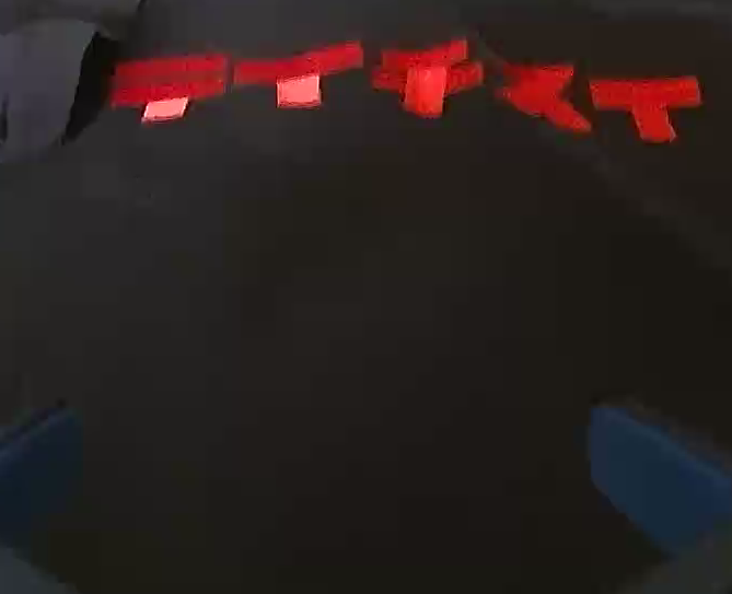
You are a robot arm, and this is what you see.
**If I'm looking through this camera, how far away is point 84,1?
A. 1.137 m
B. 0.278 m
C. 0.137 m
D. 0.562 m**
B

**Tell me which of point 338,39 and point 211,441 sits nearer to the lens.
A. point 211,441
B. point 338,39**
A

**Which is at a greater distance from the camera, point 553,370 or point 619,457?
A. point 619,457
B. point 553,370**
B

